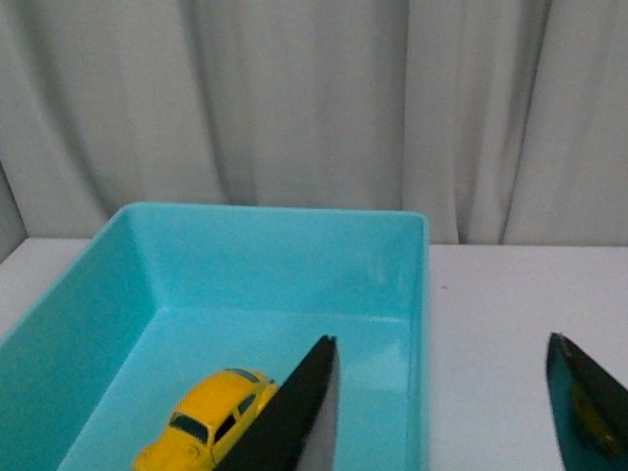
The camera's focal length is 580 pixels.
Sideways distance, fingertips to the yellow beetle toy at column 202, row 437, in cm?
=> Left: 11.6 cm.
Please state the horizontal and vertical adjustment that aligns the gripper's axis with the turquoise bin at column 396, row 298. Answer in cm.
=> Right: 0.5 cm, down: 23.0 cm.
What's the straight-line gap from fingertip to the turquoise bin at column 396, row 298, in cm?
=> 38.4 cm.
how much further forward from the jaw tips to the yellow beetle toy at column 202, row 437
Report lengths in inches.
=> 6.1 in.
